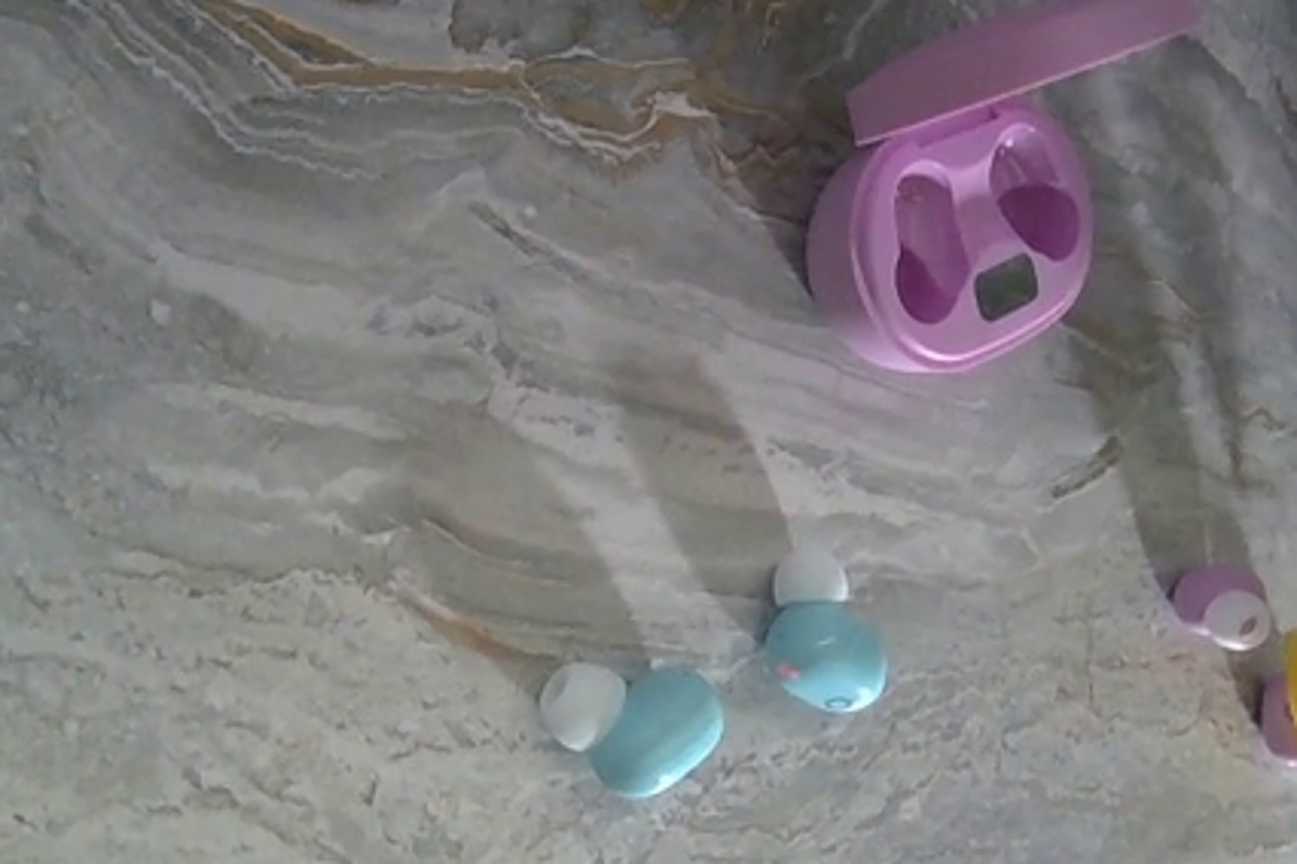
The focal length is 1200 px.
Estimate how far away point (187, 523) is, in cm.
14.8
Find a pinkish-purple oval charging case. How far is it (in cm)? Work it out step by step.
Position in the image: (953, 224)
Edges: (886, 368), (1050, 0)
Size in pixels = sqrt((1050 - 886)^2 + (368 - 0)^2) = 403 px
Real size ≈ 6.0 cm
Depth = focal length * real size / size in pixels = 1200 * 6.0 / 403 = 17.9 cm
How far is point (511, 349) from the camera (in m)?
0.172
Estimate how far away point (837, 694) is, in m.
0.192
